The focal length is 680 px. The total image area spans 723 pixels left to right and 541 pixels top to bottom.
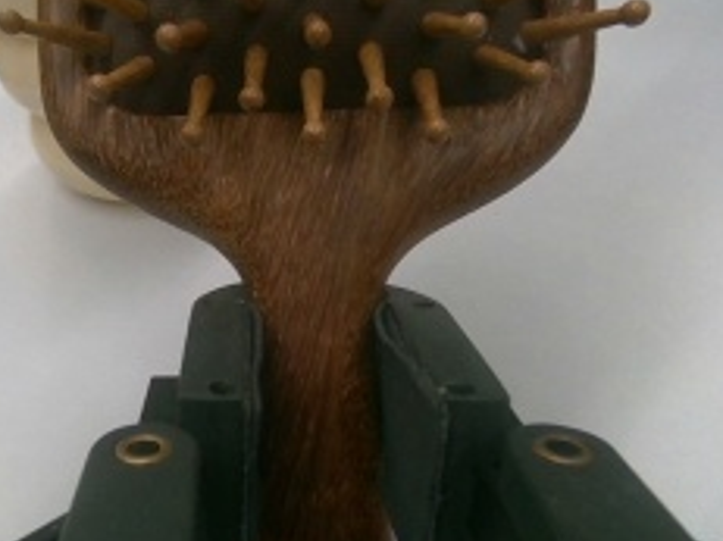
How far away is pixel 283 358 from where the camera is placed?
0.088m

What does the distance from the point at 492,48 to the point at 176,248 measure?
0.511ft

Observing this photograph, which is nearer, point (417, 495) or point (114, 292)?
point (417, 495)

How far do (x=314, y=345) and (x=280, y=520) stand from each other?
2.3 centimetres

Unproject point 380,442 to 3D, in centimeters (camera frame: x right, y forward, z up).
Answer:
(0.2, 8.8, -2.2)

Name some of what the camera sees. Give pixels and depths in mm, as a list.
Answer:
- hairbrush (317, 226): 89 mm

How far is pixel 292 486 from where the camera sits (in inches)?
3.33

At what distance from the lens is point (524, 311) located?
192 mm

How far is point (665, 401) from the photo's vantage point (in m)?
0.170

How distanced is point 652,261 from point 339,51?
0.462 feet

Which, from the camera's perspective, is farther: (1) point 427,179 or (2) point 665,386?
(2) point 665,386

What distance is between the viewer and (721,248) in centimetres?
20.2

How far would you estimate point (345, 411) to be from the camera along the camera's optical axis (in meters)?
0.088

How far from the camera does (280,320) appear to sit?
8.8cm

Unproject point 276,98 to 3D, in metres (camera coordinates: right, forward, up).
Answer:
(-0.011, 0.089, 0.022)

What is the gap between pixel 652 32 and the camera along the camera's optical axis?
282 mm

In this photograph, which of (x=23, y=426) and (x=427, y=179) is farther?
(x=23, y=426)
